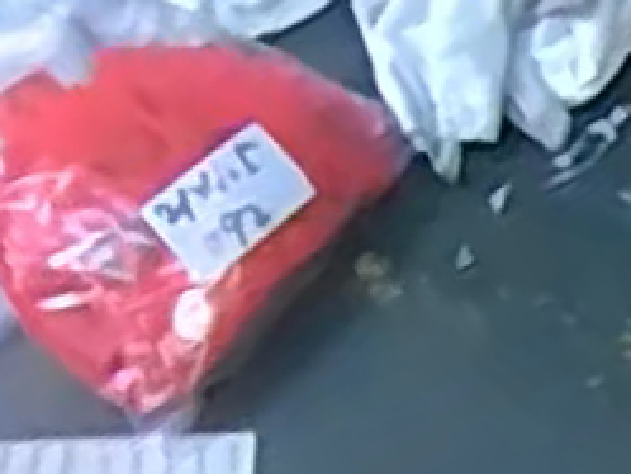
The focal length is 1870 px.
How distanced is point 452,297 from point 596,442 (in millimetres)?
105

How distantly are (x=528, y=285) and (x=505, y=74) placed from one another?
10.6 centimetres

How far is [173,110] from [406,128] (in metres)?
0.122

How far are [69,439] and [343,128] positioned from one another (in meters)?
0.184

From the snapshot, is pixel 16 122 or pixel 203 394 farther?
pixel 16 122

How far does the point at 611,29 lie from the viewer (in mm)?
855

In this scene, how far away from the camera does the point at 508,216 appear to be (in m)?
0.826

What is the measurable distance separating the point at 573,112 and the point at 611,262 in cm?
8.2

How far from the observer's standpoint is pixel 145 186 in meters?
0.796

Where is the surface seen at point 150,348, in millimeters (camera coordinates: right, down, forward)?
(-66, 45, 756)

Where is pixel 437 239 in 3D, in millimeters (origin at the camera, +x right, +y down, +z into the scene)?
(53, 1, 820)

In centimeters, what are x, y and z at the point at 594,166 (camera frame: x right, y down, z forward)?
(12.6, -3.2, 84.1)

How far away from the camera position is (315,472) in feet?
2.413

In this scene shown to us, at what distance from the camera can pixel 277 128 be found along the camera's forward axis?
80.1 cm

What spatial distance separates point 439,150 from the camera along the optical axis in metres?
0.841

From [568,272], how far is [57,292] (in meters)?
0.218

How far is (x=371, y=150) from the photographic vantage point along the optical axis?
837 mm

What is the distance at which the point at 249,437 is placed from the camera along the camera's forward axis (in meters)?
0.753

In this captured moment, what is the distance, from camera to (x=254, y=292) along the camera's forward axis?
78.3 centimetres
